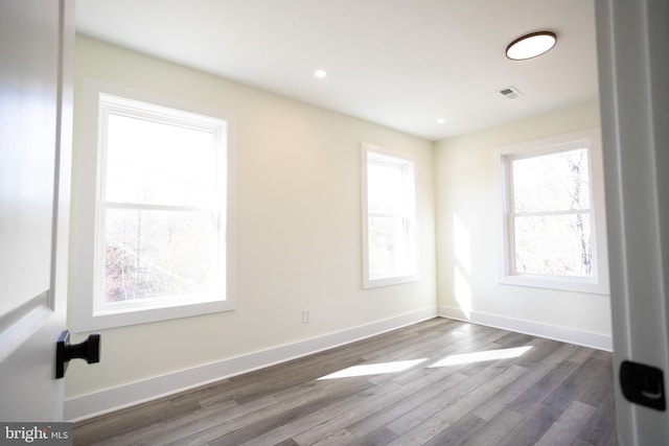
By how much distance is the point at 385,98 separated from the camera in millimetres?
3129

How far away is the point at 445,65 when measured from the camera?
2.52 meters

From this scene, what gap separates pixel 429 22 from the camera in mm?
1998

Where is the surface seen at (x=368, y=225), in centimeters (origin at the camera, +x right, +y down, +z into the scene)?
(42, 3, 374)

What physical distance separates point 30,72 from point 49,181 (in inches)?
7.8

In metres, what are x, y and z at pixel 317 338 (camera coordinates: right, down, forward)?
(-0.18, 1.21, 3.12)

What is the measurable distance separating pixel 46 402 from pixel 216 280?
212cm

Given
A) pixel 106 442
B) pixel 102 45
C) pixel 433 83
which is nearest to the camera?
pixel 106 442

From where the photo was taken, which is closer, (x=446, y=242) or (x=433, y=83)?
(x=433, y=83)

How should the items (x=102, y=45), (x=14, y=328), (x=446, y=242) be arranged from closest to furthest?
(x=14, y=328) < (x=102, y=45) < (x=446, y=242)

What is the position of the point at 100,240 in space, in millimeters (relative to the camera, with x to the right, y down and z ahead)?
(-1672, 127, 2145)

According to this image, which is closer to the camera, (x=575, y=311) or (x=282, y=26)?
(x=282, y=26)

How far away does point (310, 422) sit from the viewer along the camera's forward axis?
6.24 feet

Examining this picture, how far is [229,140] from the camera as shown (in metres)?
2.63

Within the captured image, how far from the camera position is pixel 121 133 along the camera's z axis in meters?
2.28

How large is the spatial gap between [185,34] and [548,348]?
434 cm

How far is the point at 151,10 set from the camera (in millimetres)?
1853

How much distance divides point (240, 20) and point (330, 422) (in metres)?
2.66

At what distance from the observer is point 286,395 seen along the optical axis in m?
2.24

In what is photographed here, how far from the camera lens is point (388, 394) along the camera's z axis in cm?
225

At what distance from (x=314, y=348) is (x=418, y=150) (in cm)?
305

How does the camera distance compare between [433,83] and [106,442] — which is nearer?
[106,442]

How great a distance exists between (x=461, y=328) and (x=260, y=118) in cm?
346
